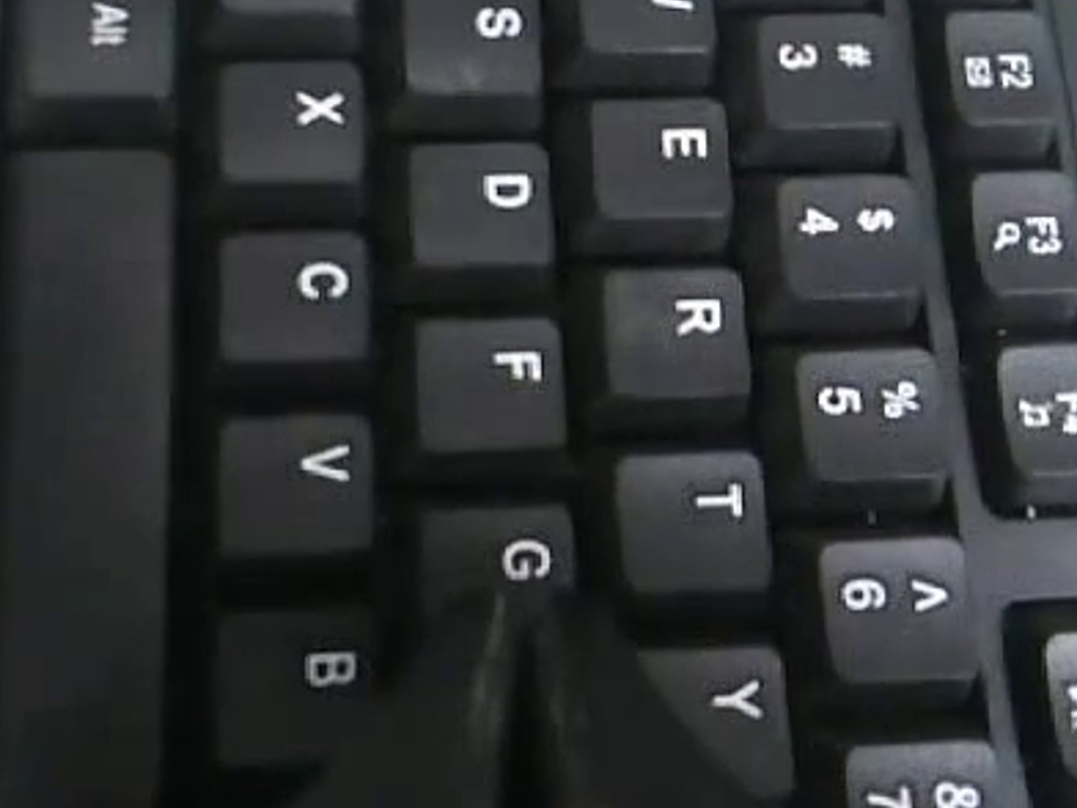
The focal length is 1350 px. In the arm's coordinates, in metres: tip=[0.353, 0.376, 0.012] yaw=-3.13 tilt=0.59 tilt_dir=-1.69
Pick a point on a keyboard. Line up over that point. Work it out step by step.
Keyboard: at (386, 196)
Spot straight below the gripper: (516, 760)
Error right in the picture ≈ -0.013 m
Error up in the picture ≈ 0.056 m
Picture right, in the arm's axes = (cos(yaw), sin(yaw)) = (cos(-3.13), sin(-3.13)) = (-1.000, -0.012)
Picture up, in the arm's axes = (-sin(yaw), cos(yaw)) = (0.012, -1.000)
Move = error right × picture right + error up × picture up = -0.013 × (-1.000, -0.012) + 0.056 × (0.012, -1.000) = (0.014, -0.056) m
Target = tip + move = (0.353, 0.376) + (0.014, -0.056) = (0.367, 0.320) m
Distance to move = √(0.014² + (-0.056)²) = 0.058 m
Lined up to begin with (within 0.02 m)? 0.058 ≥ 0.02, so no
